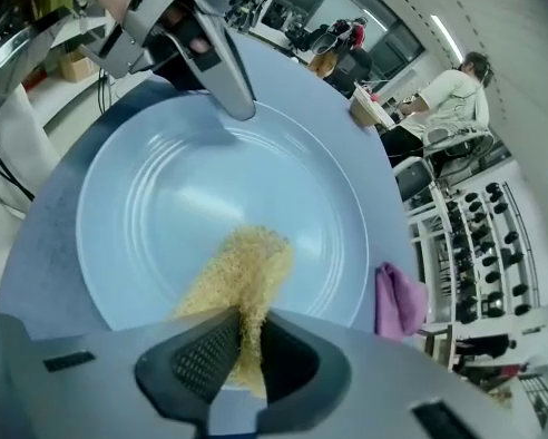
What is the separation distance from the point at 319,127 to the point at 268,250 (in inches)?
11.31

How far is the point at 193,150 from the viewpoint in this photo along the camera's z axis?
0.144m

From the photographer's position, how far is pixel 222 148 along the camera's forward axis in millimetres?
161

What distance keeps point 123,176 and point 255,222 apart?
122 millimetres

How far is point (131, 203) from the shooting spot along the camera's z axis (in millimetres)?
104

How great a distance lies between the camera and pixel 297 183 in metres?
0.197

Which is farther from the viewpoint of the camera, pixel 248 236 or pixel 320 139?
pixel 320 139

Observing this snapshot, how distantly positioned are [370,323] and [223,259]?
22.1 cm

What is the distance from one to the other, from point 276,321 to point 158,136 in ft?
0.563

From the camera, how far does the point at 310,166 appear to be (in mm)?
209

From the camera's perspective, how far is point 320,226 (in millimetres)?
191

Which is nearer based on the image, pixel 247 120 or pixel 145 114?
pixel 145 114

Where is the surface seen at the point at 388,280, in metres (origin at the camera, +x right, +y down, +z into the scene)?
(0.174, 0.089, 0.224)

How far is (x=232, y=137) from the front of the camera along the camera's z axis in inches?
6.66

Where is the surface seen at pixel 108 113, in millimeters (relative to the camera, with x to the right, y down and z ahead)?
(-163, -112, 104)

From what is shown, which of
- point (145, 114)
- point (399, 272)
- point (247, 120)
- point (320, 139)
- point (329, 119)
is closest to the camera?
point (145, 114)

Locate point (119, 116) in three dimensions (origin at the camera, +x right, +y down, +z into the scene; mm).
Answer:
(-150, -107, 110)

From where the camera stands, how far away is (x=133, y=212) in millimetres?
103

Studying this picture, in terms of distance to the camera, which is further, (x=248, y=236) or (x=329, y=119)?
(x=329, y=119)

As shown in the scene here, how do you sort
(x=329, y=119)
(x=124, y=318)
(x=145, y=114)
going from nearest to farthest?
1. (x=124, y=318)
2. (x=145, y=114)
3. (x=329, y=119)

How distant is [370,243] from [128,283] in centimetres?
30.7

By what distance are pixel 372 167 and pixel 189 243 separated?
425 mm

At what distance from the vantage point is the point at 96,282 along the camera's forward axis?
0.072m
